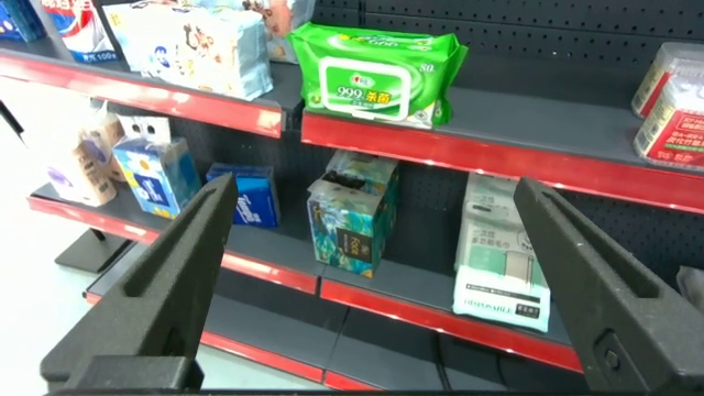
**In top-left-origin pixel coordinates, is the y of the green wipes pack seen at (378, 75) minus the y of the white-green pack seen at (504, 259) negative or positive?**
Negative

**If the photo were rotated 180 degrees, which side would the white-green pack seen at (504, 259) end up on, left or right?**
Left

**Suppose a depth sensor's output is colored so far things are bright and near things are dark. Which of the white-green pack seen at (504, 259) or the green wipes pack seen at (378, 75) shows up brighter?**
The white-green pack

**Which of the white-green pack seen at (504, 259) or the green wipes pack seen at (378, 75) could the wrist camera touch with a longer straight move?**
The white-green pack

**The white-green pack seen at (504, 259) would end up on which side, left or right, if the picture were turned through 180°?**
Left

